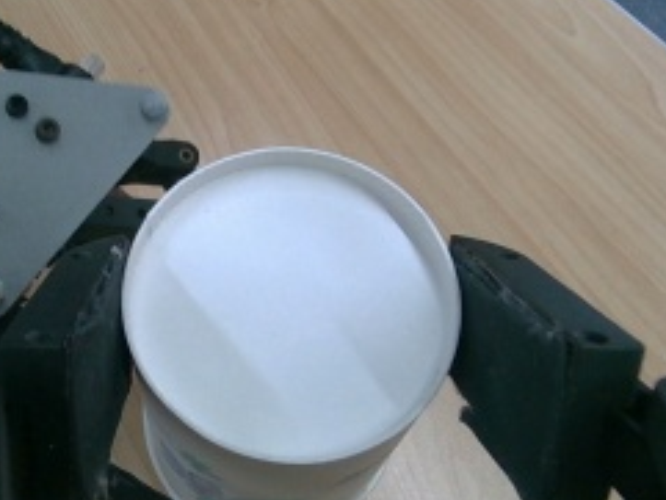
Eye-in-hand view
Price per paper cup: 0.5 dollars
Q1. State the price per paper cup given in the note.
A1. The price per paper cup is 0.5 dollars.

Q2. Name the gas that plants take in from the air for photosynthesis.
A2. Plants take in carbon dioxide for photosynthesis.

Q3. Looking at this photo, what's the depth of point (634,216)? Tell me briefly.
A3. 34.7 cm or so.

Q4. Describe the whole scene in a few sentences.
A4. A white, round, cup-like object sits between two black gripper jaws above a light wood-grain surface. Its flat, pale circular face is turned toward the camera and has a raised rim. A grey metal plate with dark screws is visible on the left.

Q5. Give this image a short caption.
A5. White cup between black gripper jaws

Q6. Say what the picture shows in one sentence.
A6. The picture shows a white cup-like object between the black jaws of a gripper, over a wood-grain surface.

